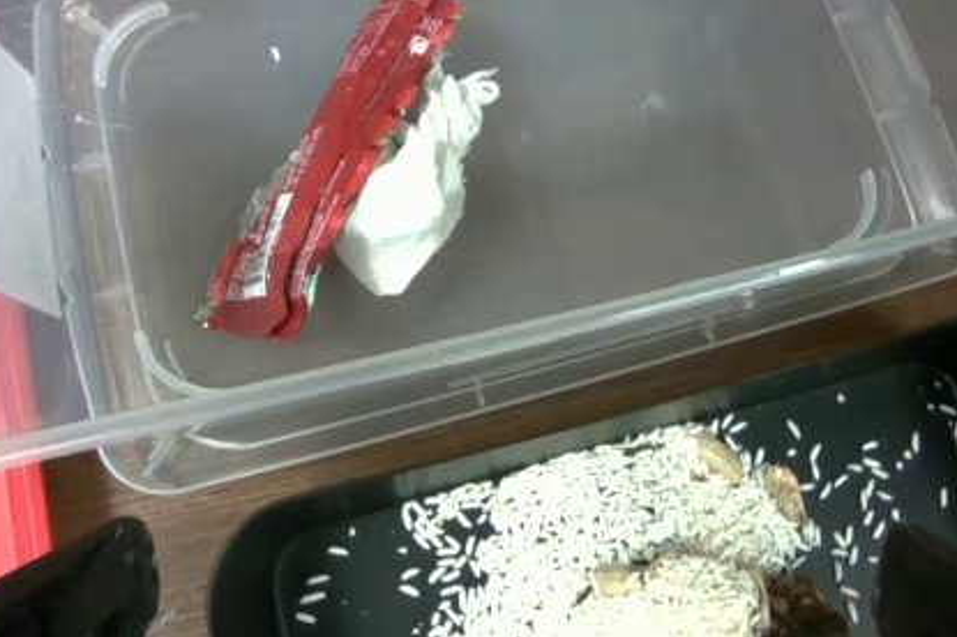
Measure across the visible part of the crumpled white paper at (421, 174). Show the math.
Real size ≈ 2.7 cm
Edge pixels: (389, 156), (465, 199)
Size in pixels = √((465 − 389)² + (199 − 156)²) = 87 px
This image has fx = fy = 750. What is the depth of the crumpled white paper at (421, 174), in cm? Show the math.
Depth = focal length × real size / size in pixels = 750 × 2.7 / 87 = 23.3 cm
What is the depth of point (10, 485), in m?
0.220
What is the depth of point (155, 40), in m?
0.265
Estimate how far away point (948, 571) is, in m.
0.080
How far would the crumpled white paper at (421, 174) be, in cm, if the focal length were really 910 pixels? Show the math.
Depth = focal length × real size / size in pixels = 910 × 2.7 / 87 = 28.2 cm
